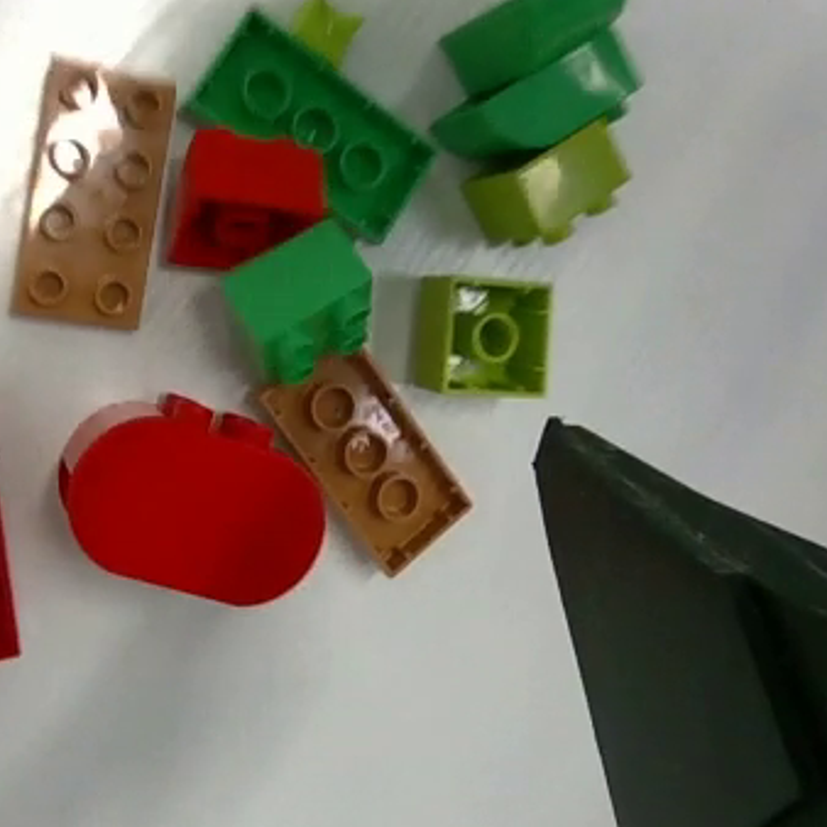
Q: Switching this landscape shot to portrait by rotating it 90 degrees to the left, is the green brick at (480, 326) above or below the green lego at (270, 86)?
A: Above
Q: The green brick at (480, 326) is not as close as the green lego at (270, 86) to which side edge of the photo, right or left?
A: Left
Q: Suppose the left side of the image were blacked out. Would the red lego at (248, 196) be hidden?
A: Yes
